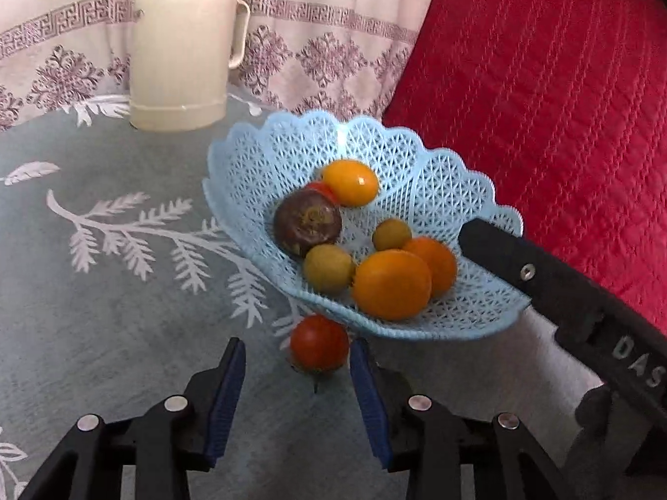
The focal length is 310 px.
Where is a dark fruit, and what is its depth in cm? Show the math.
Position in the image: (308, 219)
Opposite edges: (274, 236), (336, 206)
Apparent span = sqrt((336 - 274)**2 + (236 - 206)**2) = 69 px
True span ~ 4.2 cm
Depth = focal length * true span / apparent span = 310 * 4.2 / 69 = 18.9 cm
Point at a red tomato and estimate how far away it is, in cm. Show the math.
Position in the image: (318, 188)
Opposite edges: (309, 183), (337, 197)
Apparent span = sqrt((337 - 309)**2 + (197 - 183)**2) = 31 px
True span ~ 2.2 cm
Depth = focal length * true span / apparent span = 310 * 2.2 / 31 = 22.0 cm
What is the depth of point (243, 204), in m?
0.18
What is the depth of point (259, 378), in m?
0.13
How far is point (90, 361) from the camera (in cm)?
11.9
